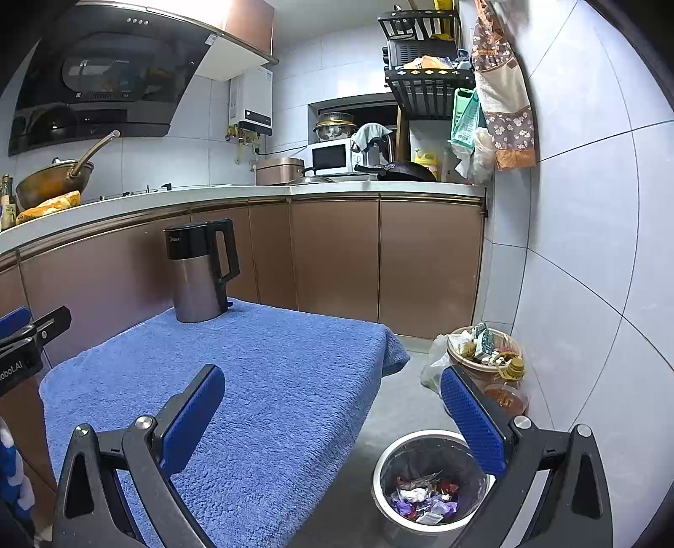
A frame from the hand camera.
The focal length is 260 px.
From the lens, the point at (501, 332) is about 32 inches away.
From the lens, the point at (375, 188) is about 41 inches away.
From the lens, the point at (537, 179) is about 23 inches away.
From the lens, the point at (429, 222) is about 40 inches away.
From the lens, the point at (522, 412) is about 21 inches away.
From the lens, the point at (432, 405) is about 35 inches away.
The distance between the lens and the point at (338, 146) is 60 inches.
